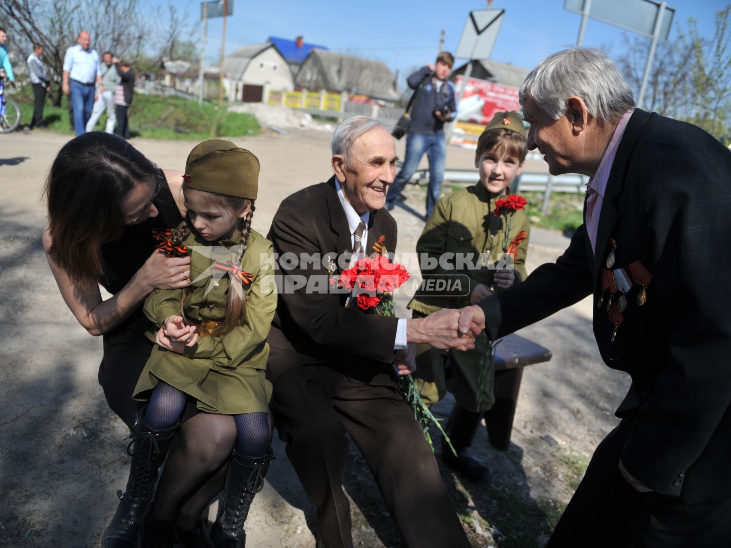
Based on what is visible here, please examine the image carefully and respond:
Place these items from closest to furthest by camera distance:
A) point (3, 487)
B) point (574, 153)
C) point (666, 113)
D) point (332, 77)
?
point (574, 153), point (3, 487), point (666, 113), point (332, 77)

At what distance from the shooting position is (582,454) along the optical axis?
3.83m

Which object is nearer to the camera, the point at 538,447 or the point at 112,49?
the point at 538,447

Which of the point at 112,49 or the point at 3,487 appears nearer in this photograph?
the point at 3,487

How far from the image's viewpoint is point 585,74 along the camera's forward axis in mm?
1795

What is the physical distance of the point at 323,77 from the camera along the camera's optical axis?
62.2 meters

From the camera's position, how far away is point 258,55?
61.2m

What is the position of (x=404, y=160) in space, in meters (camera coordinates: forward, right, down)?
(8.46, 0.60, -1.73)

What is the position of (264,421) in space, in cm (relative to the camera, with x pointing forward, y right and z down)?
(222, -41, 59)

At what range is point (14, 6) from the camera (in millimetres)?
13362

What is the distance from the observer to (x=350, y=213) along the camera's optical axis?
2.75m

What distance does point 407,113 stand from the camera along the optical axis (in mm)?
8829

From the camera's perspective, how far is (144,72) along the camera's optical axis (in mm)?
16539

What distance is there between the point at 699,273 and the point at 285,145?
1618cm

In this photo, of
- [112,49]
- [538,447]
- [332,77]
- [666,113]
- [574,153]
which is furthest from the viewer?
[332,77]

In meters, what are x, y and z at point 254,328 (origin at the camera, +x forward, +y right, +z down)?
(2.24, -0.45, 0.22)

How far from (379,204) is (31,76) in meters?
12.5

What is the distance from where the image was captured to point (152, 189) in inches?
88.9

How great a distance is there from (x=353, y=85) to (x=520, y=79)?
30526 millimetres

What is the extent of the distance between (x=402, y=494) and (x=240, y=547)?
2.31 ft

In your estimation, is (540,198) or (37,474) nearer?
(37,474)

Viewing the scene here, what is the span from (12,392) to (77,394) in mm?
333

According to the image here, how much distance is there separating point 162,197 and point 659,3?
8.14 m
